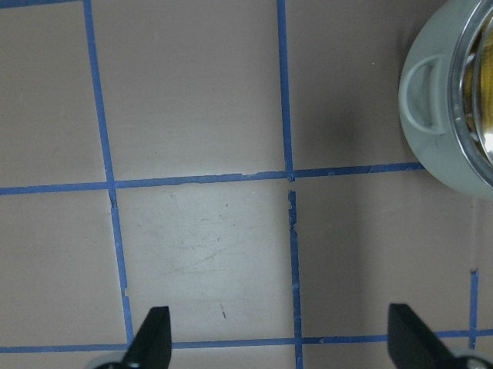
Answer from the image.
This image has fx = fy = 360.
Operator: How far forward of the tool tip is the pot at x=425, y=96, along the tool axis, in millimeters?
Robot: The pot at x=425, y=96: 209 millimeters.
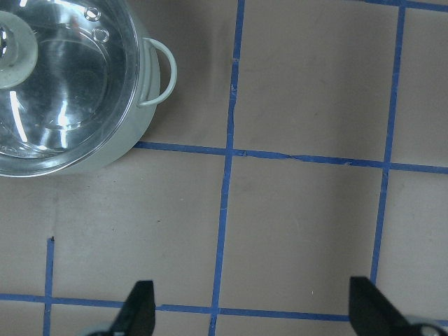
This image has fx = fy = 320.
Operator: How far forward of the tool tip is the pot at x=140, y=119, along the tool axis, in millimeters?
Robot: The pot at x=140, y=119: 234 millimeters.
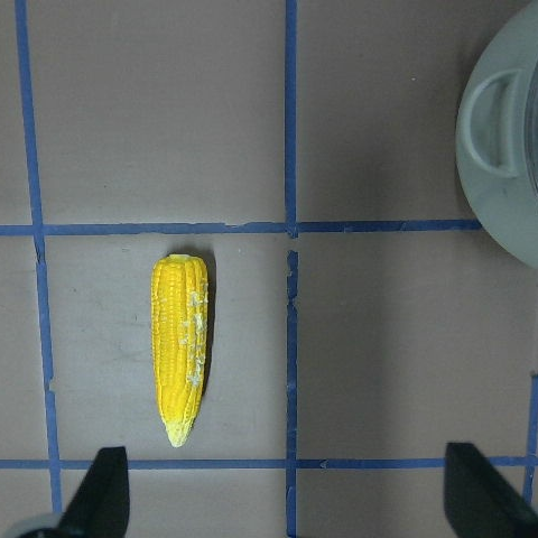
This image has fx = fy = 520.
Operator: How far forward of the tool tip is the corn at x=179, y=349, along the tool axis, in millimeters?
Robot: The corn at x=179, y=349: 296 millimeters.
